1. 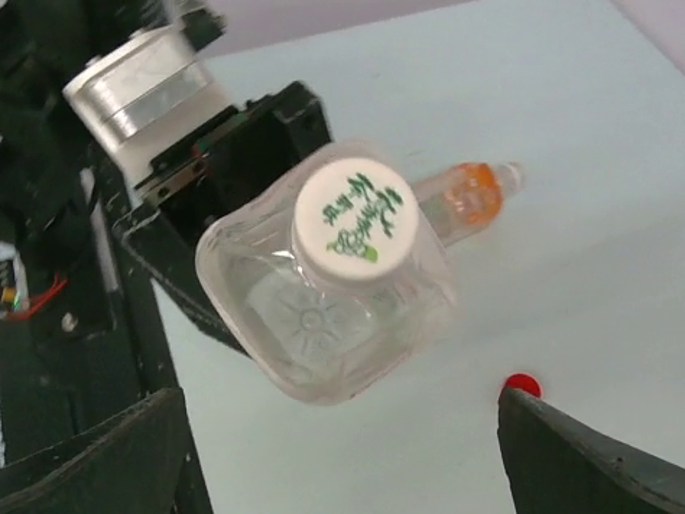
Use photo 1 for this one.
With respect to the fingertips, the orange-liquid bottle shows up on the right side of the frame.
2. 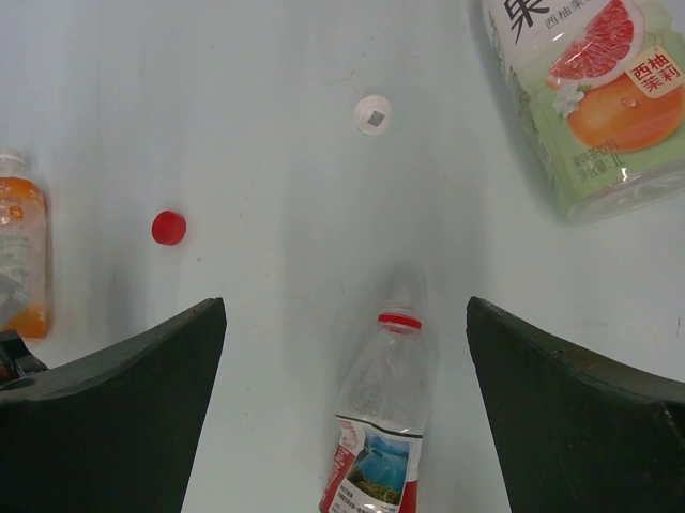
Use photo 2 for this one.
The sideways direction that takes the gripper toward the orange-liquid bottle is left.
